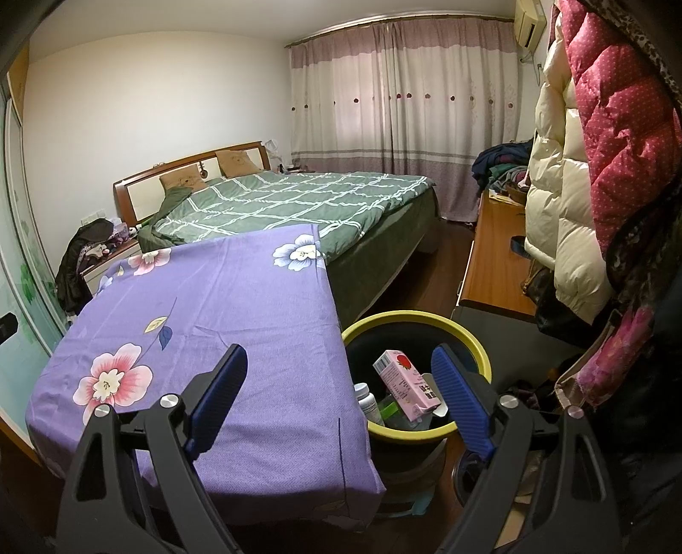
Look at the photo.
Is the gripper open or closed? The gripper is open, with its two fingers well apart.
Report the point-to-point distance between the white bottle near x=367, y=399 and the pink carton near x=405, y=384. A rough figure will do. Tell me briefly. Around 0.06 metres, point to point.
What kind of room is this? It is a bedroom with a dark floor and pale walls.
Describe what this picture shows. A two-fingered gripper is held in front of a flowered purple cloth and a bin with a few items in it, with a made bed, long curtains and hanging coats beyond.
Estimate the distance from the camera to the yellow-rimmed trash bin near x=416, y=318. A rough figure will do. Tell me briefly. The depth is 0.42 metres.
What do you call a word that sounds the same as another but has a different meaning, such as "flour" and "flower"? It is called a homophone.
